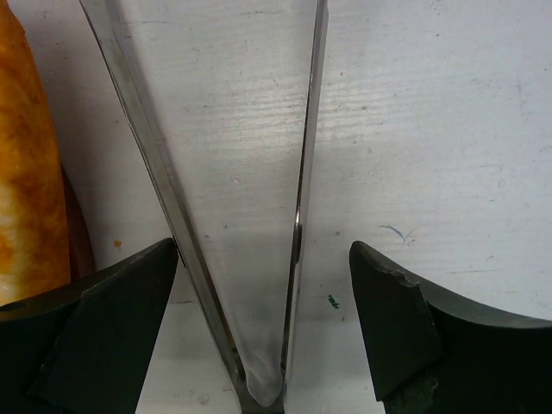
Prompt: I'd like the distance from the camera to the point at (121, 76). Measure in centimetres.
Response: 15.4 cm

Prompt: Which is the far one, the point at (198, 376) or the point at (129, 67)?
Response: the point at (198, 376)

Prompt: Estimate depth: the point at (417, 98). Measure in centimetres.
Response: 14.9 cm

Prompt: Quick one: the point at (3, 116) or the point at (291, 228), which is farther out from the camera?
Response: the point at (291, 228)

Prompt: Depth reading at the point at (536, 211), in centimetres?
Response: 15.3 cm

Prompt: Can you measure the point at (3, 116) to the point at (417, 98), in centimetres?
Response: 15.1 cm

